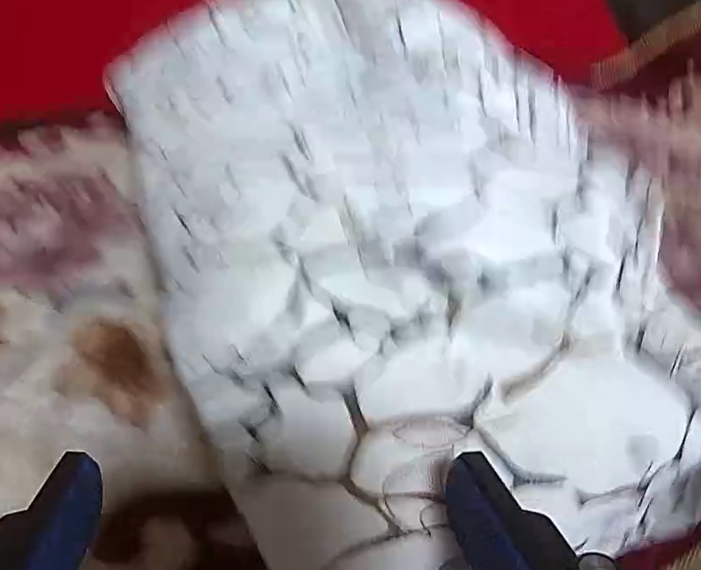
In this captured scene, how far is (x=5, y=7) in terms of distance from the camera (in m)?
0.41

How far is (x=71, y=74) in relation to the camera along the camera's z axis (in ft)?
1.46

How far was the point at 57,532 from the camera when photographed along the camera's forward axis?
8.0 centimetres

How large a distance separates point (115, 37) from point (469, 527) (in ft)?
1.71

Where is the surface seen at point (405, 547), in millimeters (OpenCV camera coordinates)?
(14, 58, 111)

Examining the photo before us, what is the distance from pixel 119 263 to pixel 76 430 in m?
0.09

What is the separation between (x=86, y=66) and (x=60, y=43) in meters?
0.04

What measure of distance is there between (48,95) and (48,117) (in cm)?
2.2

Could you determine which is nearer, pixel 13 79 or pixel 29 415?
pixel 29 415

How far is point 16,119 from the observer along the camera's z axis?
42.9 cm

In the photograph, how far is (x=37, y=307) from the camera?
222 millimetres

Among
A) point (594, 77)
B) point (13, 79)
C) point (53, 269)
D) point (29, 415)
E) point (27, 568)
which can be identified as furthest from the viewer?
point (594, 77)

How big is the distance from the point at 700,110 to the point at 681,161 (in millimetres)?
179

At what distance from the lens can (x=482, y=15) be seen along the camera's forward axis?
0.55 meters

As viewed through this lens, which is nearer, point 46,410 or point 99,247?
point 46,410

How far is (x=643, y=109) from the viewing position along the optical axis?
0.47 metres

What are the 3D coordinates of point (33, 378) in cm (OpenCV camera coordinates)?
(-12.9, 3.8, 19.2)

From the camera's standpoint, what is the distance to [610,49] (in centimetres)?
60.2

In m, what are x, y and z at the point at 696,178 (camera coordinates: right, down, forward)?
(0.280, -0.087, 0.364)

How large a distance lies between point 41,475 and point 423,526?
13.3cm

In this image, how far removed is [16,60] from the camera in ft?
1.39

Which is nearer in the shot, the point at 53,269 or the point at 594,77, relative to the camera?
the point at 53,269

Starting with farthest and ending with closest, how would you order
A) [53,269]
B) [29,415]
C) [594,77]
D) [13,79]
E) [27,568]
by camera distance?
[594,77] → [13,79] → [53,269] → [29,415] → [27,568]
